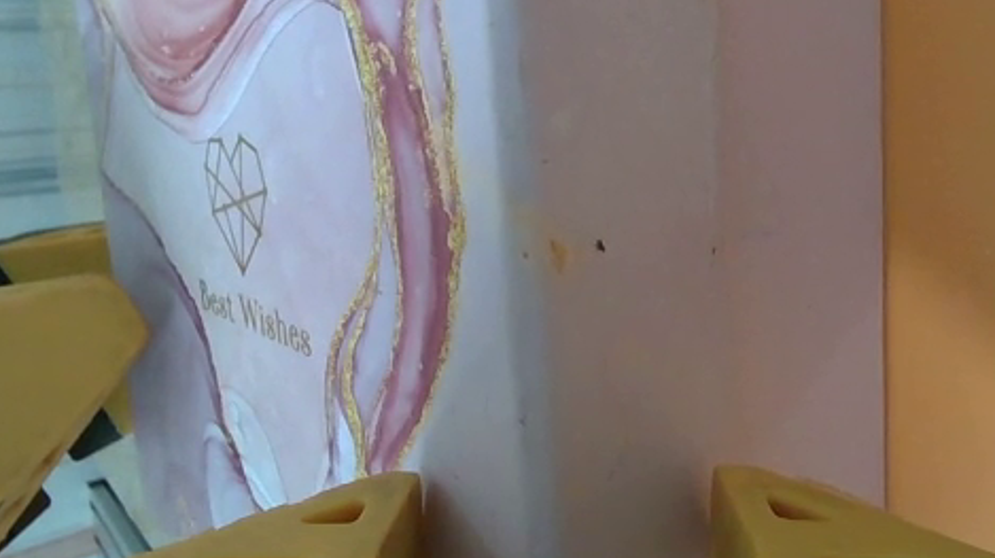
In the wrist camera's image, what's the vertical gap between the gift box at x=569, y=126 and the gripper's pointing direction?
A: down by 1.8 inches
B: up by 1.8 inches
B
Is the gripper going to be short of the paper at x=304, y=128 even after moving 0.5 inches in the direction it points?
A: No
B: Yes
B
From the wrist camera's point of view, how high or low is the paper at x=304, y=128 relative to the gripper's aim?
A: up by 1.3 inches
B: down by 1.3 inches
A
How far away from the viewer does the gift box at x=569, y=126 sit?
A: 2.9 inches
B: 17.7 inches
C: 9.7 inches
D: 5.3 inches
A
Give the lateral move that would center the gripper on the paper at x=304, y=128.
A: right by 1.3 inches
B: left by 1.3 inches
B
